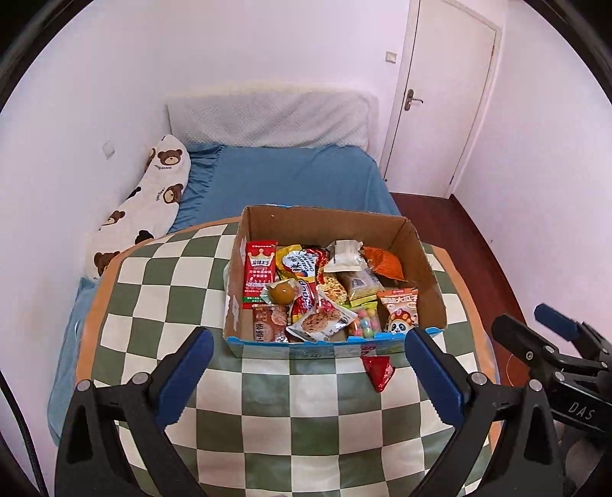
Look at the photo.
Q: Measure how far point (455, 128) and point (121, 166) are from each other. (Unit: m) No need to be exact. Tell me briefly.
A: It's about 2.58 meters.
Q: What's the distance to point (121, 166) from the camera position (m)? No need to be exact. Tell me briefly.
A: Approximately 0.93 meters.
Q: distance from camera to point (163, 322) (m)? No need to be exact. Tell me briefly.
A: It's 0.37 meters away.
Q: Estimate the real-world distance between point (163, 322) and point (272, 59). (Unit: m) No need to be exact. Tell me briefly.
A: It's about 1.71 meters.
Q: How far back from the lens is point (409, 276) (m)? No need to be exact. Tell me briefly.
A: Somewhere near 0.44 meters.
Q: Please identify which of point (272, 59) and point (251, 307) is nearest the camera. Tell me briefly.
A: Point (251, 307), it seems.
